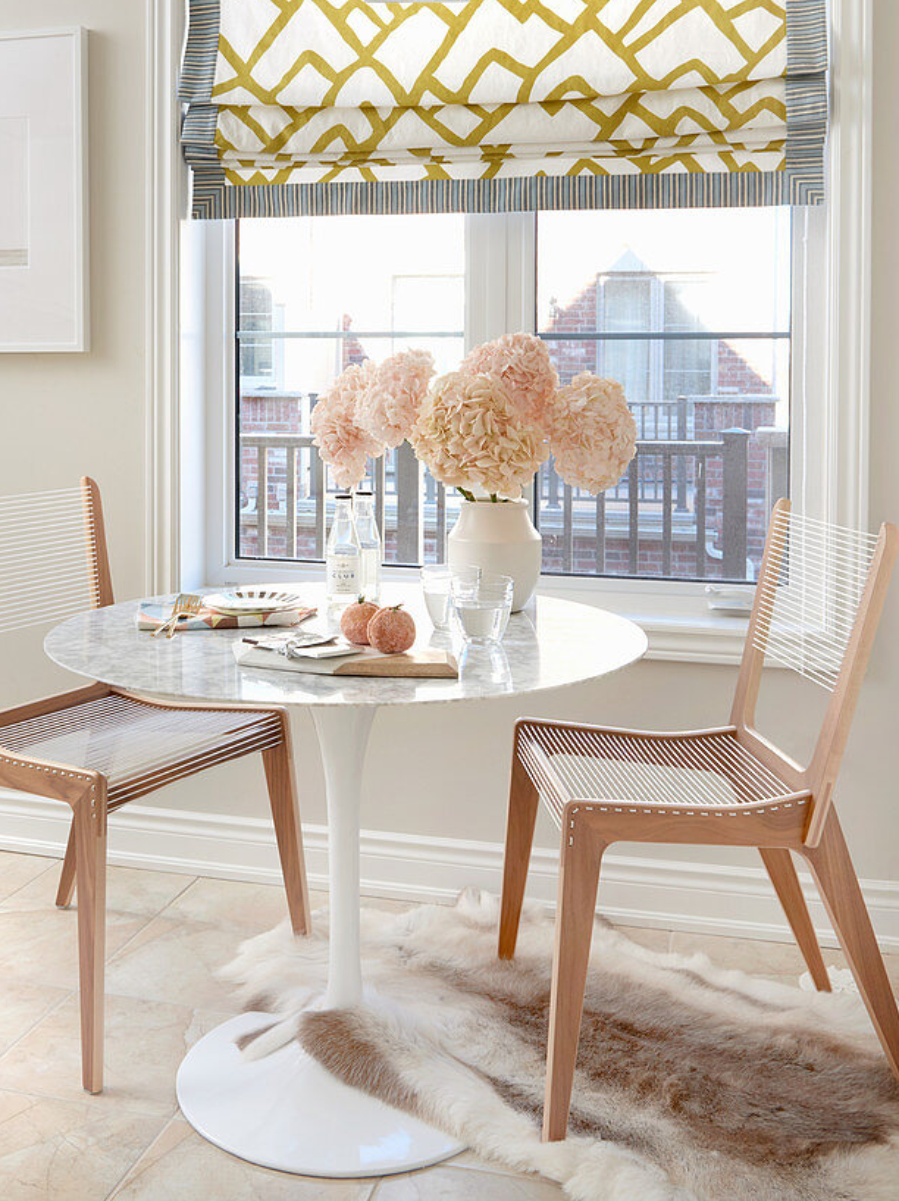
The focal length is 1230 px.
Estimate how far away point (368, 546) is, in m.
2.096
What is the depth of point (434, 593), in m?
1.985
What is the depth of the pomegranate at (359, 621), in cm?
183.9
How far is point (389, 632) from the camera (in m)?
1.784
